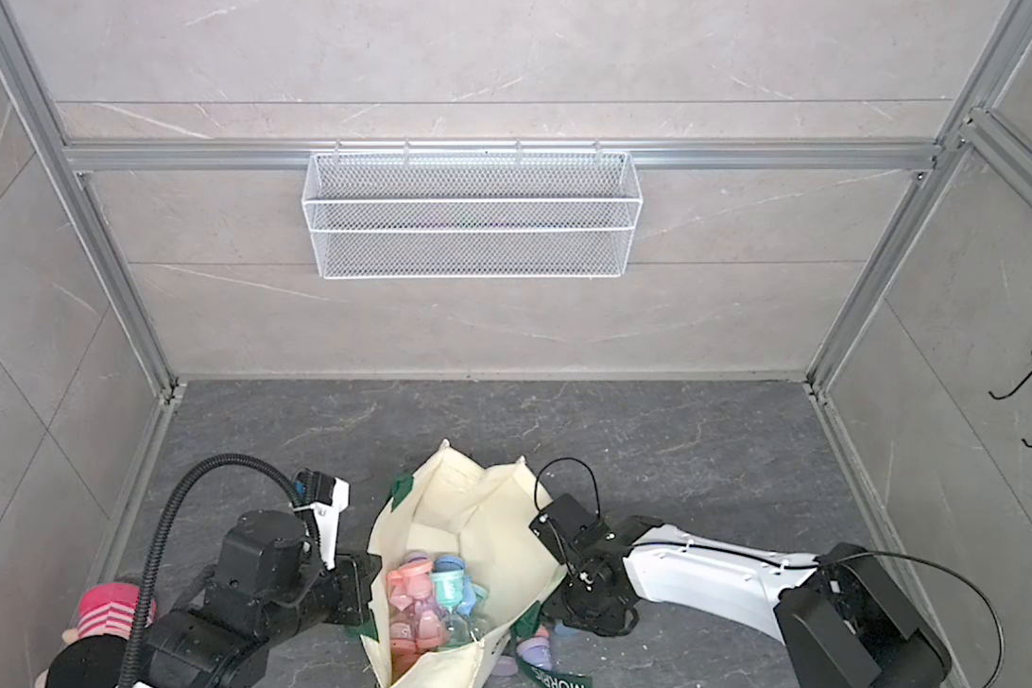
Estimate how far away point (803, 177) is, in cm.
98.0
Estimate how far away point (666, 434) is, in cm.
116.4
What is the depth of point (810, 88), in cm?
89.1
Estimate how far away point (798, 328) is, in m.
1.199
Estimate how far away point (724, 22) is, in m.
0.821
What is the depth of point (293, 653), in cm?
91.9
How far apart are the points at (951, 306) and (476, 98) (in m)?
0.718
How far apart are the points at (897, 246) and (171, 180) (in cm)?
107.2
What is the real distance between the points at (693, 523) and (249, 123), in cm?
84.8
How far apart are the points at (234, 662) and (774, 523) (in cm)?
84.1
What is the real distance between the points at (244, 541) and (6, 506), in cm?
50.6
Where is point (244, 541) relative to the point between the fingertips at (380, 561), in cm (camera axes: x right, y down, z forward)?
-8.1, -5.5, -21.6
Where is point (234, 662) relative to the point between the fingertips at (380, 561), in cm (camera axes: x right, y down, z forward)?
-8.0, 3.1, -24.0
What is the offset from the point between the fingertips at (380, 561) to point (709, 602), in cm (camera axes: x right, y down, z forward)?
30.4, 0.7, -15.7
